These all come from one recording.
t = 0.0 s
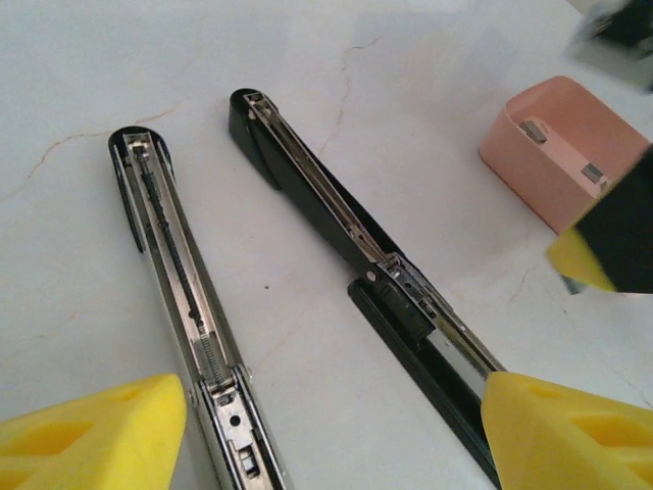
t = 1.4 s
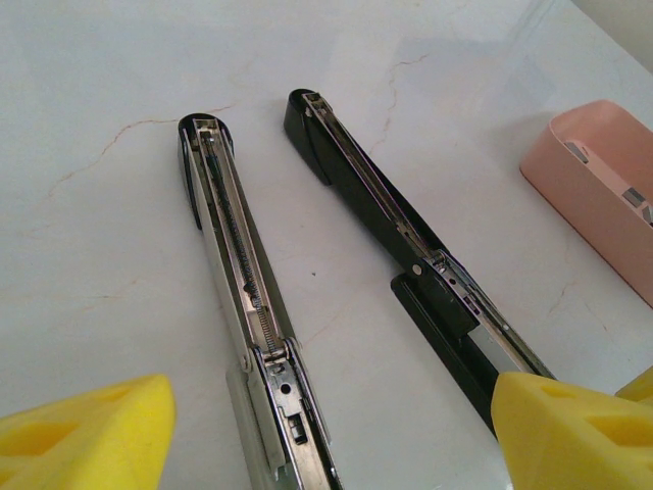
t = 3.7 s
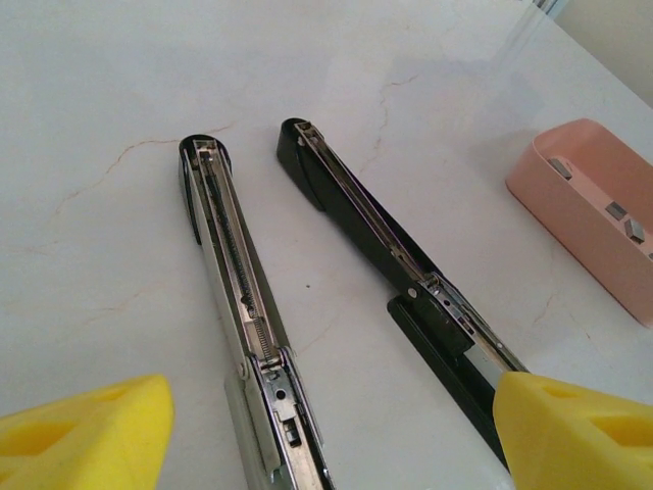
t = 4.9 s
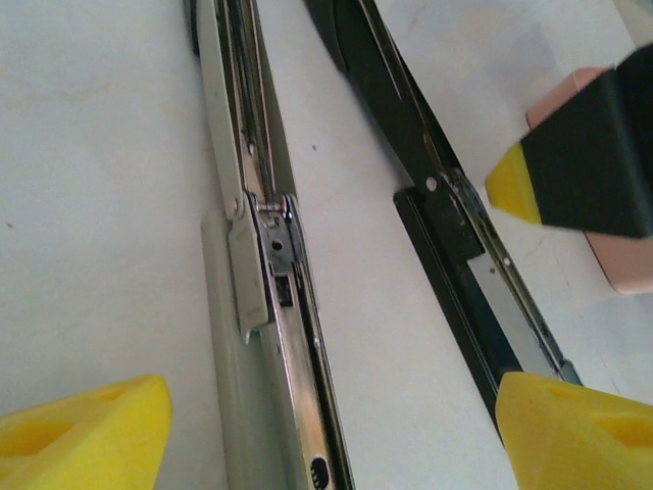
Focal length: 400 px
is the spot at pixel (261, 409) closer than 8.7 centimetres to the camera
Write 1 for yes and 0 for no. 0
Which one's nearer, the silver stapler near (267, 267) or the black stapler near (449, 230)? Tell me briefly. The silver stapler.
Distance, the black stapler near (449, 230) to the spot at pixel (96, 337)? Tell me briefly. Around 15.5 centimetres, point to point.
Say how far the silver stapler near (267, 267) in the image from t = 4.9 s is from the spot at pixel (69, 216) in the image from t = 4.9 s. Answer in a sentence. The distance is about 6.6 centimetres.
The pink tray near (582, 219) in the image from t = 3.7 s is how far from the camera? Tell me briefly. About 30.1 centimetres.
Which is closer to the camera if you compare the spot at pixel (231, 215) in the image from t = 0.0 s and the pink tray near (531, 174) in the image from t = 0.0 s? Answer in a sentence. I'd say the spot at pixel (231, 215) in the image from t = 0.0 s.
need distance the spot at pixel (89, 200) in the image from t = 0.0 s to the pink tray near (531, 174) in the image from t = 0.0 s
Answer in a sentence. I'd say 29.1 centimetres.
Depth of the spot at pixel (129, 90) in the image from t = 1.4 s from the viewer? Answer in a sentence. It's about 25.4 centimetres away.
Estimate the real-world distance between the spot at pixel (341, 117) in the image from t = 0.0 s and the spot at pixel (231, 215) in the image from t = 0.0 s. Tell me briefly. Roughly 12.7 centimetres in a straight line.
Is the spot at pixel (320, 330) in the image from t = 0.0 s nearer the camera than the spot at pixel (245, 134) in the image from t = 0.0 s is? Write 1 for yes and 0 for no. 1
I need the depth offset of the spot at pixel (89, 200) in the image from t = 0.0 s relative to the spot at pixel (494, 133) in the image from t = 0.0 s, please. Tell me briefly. -9.6 centimetres, approximately.
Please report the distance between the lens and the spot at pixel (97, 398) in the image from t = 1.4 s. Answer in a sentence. It's about 7.8 centimetres away.
